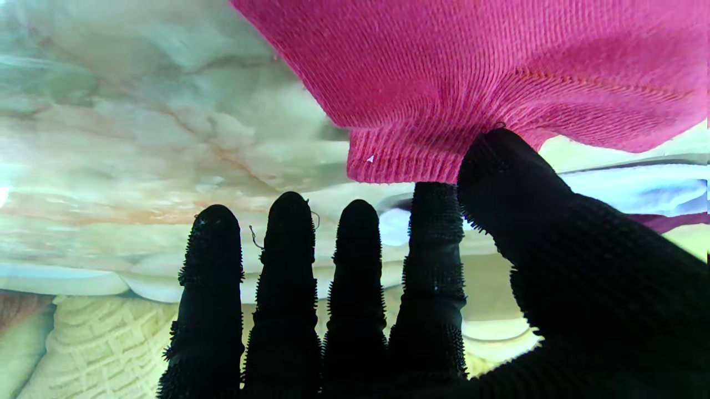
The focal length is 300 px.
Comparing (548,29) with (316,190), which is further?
(316,190)

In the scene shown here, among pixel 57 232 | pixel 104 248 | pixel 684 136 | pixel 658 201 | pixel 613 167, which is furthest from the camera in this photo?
pixel 104 248

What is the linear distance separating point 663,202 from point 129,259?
450 mm

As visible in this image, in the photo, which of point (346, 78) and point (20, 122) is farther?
point (20, 122)

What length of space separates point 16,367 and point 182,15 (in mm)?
620

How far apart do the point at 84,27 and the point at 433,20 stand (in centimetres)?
7.3

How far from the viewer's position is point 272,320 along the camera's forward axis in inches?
3.44

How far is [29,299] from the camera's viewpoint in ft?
1.48

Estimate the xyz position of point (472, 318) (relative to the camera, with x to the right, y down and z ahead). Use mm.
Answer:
(153, 144, 378)

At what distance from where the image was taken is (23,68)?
0.238 ft

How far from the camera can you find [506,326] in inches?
14.46

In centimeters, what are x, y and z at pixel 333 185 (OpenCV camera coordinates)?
(-0.8, -0.9, 14.9)

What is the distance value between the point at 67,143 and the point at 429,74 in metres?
0.12

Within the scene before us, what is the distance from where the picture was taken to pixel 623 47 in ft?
0.22

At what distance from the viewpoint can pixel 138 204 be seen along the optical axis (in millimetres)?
167

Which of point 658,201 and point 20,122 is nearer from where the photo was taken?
point 20,122

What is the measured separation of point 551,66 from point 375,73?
41 mm

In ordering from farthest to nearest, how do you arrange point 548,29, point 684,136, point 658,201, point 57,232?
1. point 57,232
2. point 658,201
3. point 684,136
4. point 548,29

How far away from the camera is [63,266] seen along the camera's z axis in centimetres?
37.2

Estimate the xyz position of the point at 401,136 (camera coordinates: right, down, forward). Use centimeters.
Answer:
(1.5, -2.0, 8.9)

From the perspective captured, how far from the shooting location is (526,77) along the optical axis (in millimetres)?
72

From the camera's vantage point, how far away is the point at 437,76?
0.07 metres
